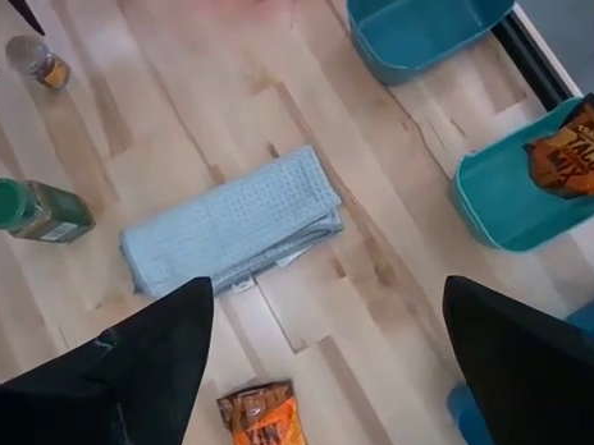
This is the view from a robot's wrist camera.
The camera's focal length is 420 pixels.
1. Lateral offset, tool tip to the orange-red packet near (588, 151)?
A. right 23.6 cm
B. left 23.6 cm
A
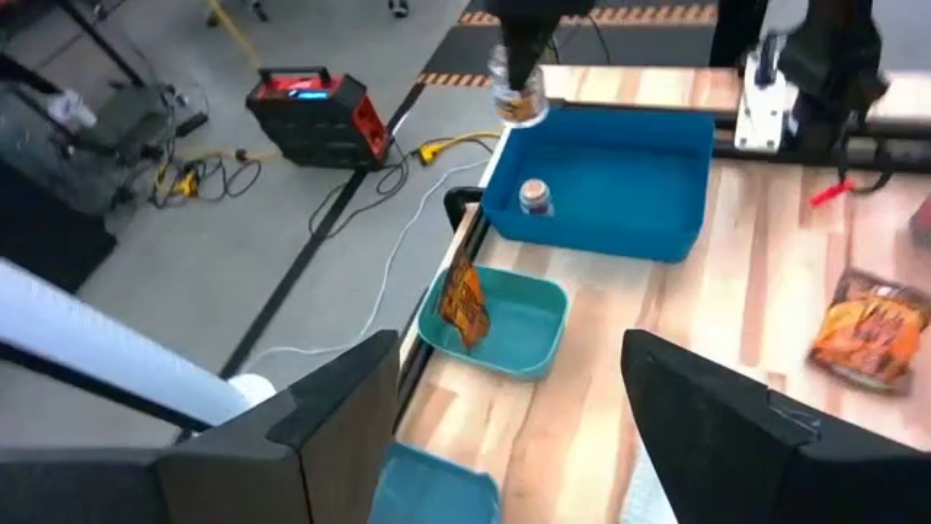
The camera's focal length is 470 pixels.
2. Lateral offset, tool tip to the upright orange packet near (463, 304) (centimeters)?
Left 1.8 cm
